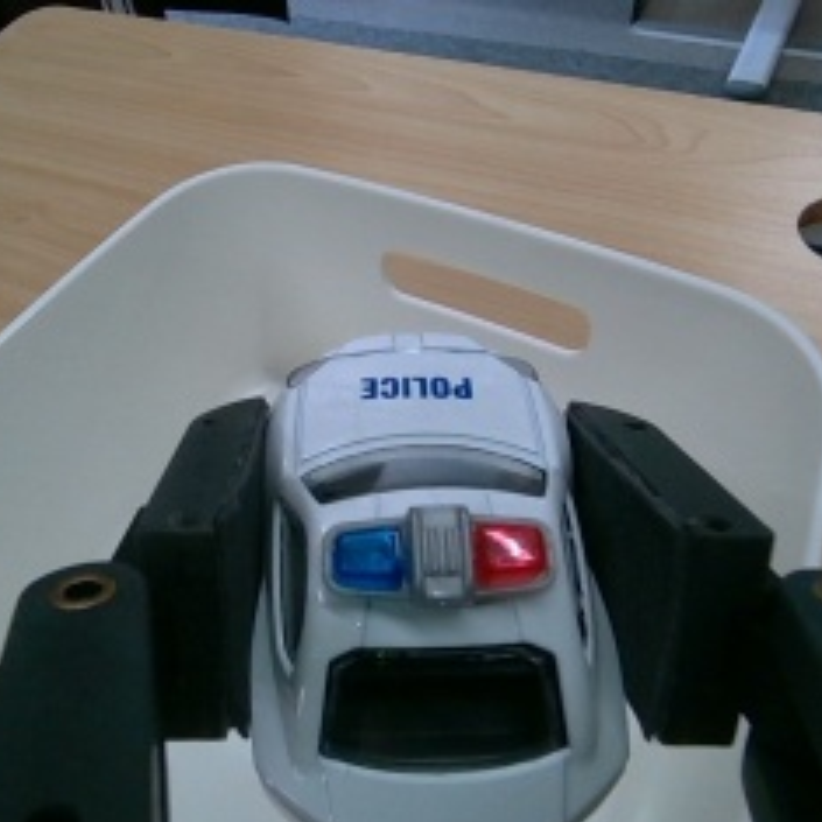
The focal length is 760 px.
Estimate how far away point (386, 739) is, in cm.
7.3
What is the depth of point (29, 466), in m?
0.232
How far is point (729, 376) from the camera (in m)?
0.201
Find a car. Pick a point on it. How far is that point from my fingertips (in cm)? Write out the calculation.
Where the fingertips would meet: at (412, 463), depth ≈ 11.2 cm
Car: at (438, 697), depth ≈ 7.4 cm
Ahead = object depth - fingertip depth = 7.4 - 11.2 = -3.8 cm
Right of the fingertips ≈ 0.0 cm
Down from the fingertips ≈ 2.1 cm
Straight-line distance = sqrt(ahead^2 + right^2 + down^2) = sqrt((-3.8)^2 + 0.0^2 + 2.1^2) = 4.3 cm
